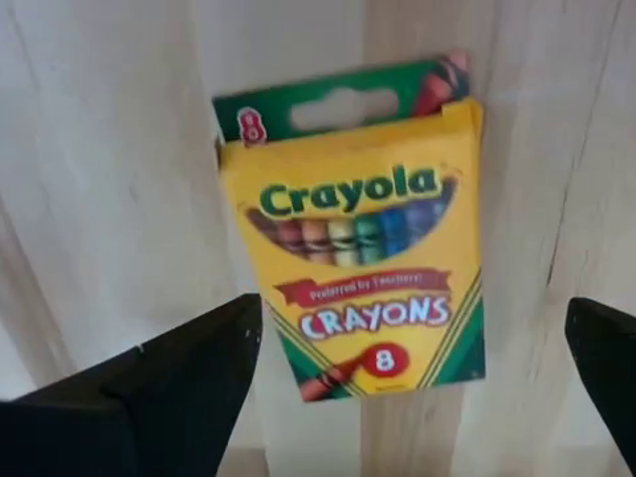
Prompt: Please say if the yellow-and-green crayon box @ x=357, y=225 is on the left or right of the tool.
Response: left

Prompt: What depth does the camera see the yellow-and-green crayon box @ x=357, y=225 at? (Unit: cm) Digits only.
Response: 12.7

